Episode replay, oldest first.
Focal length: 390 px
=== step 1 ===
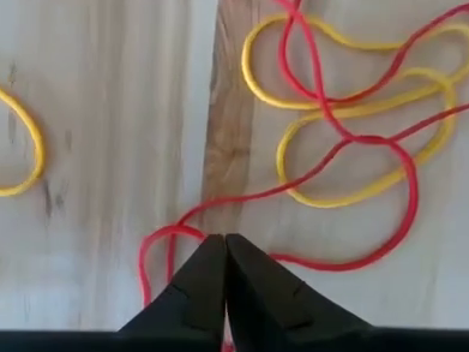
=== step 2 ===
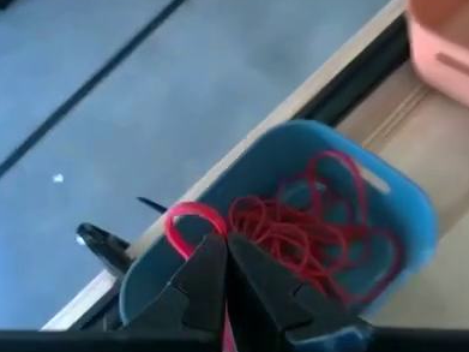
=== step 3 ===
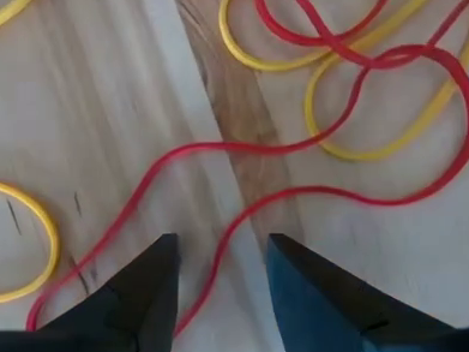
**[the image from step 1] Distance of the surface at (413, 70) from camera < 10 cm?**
Nope.

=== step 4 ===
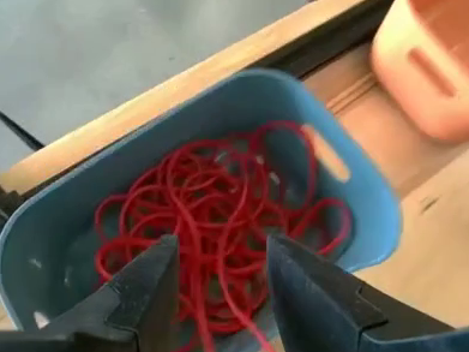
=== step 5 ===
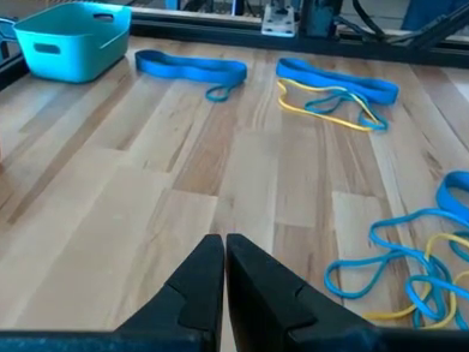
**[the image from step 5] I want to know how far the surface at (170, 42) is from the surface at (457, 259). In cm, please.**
49

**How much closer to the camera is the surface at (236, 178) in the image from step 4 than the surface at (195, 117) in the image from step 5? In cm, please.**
20

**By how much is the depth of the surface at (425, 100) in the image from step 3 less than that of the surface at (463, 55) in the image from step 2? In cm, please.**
10

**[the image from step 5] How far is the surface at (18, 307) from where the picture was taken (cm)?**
20

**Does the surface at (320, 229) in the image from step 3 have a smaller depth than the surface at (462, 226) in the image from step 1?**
Yep.

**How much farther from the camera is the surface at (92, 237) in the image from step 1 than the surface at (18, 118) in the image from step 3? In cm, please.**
2

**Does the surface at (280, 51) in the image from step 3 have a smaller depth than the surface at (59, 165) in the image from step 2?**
Yep.

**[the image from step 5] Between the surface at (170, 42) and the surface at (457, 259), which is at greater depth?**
surface at (170, 42)

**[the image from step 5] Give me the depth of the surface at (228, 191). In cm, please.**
31

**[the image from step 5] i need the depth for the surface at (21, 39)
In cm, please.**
42

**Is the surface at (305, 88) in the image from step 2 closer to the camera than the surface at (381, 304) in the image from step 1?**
Nope.

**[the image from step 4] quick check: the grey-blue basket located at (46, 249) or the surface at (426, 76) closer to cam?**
grey-blue basket located at (46, 249)

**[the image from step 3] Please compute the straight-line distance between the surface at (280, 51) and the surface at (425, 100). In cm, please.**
4

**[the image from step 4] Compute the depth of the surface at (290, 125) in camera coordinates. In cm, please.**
20

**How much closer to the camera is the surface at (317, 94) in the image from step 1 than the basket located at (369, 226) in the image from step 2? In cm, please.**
11

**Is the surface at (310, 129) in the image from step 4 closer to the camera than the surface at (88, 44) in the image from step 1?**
Nope.

